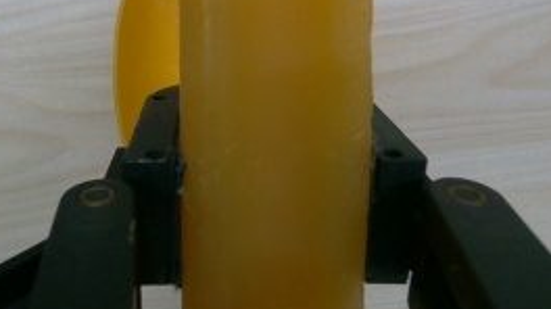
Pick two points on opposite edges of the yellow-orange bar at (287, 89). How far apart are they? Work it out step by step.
Actual span: about 3.1 cm
Edge pixels: (182, 89), (370, 89)
Apparent span = 370 - 182 = 188 px
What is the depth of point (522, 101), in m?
0.21
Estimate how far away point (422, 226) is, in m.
0.07
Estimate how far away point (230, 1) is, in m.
0.07
